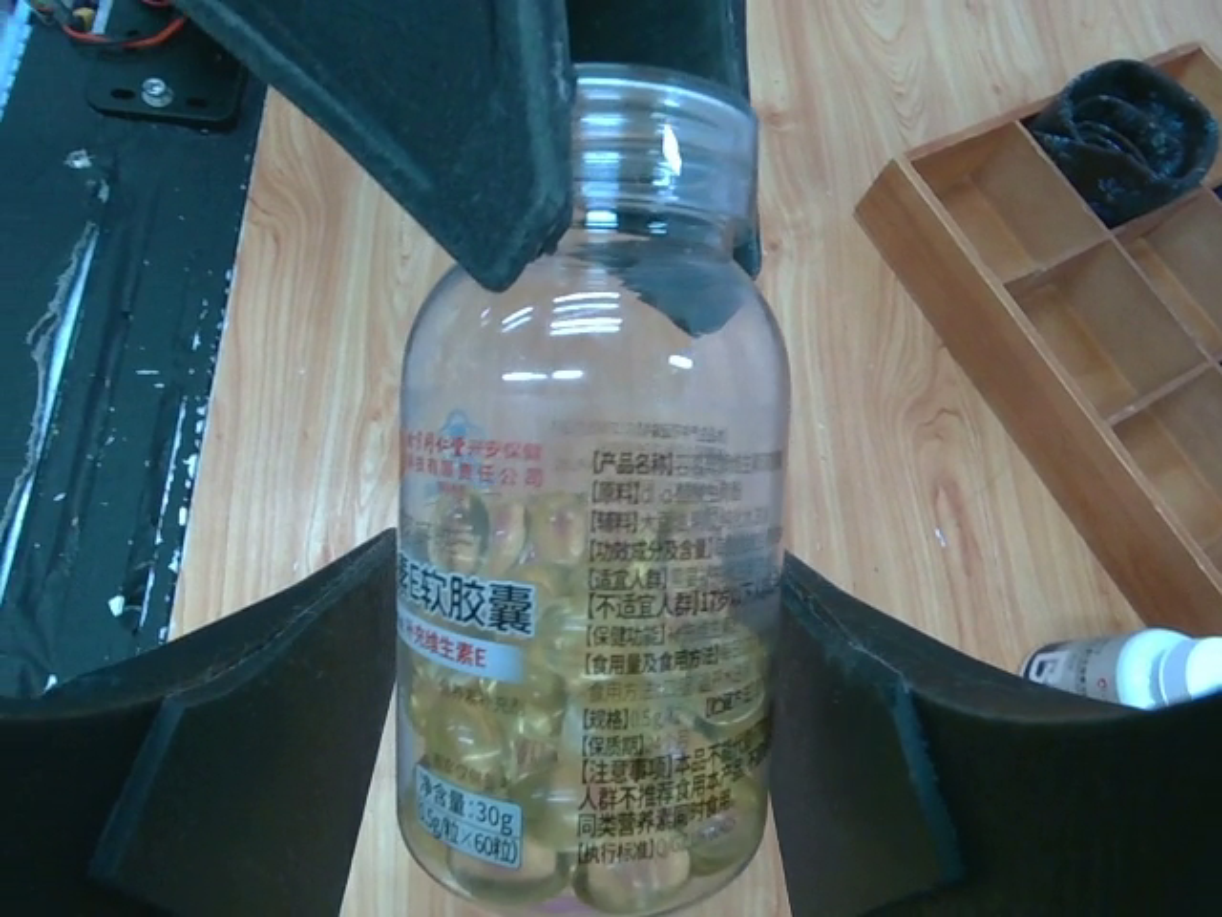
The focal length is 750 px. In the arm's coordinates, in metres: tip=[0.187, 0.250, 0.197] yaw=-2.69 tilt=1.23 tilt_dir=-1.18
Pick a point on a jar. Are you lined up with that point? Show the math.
Jar: pixel (596, 409)
Spot straight below the gripper: (573, 551)
Error right in the image ≈ -0.008 m, ignoring height (the point only appears right of the landing spot because of the viewpoint)
Error up in the image ≈ 0.000 m
Image right, in the arm's axes = (cos(yaw), sin(yaw)) = (cos(-2.69), sin(-2.69)) = (-0.900, -0.436)
Image up, in the arm's axes = (-sin(yaw), cos(yaw)) = (0.436, -0.900)
Move = error right × image right + error up × image up = -0.008 × (-0.900, -0.436) + 0.000 × (0.436, -0.900) = (0.007, 0.003) m
New position = tip + move = (0.187, 0.250) + (0.007, 0.003) = (0.194, 0.253) m
Length of the move = √(0.007² + 0.003²) = 0.008 m
Lined up (within 0.02 m)? 0.008 < 0.02, so yes
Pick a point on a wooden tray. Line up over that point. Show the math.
Wooden tray: pixel (1083, 325)
Spot straight below the gripper: (573, 551)
Error right in the image ≈ 0.318 m
Error up in the image ≈ 0.187 m
Image right, in the arm's axes = (cos(yaw), sin(yaw)) = (cos(-2.69), sin(-2.69)) = (-0.900, -0.436)
Image up, in the arm's axes = (-sin(yaw), cos(yaw)) = (0.436, -0.900)
Move = error right × image right + error up × image up = 0.318 × (-0.900, -0.436) + 0.187 × (0.436, -0.900) = (-0.205, -0.307) m
New position = tip + move = (0.187, 0.250) + (-0.205, -0.307) = (-0.018, -0.057) m
Length of the move = √((-0.205)² + (-0.307)²) = 0.369 m
Lined up to begin with (within 0.02 m)? 0.369 ≥ 0.02, so no
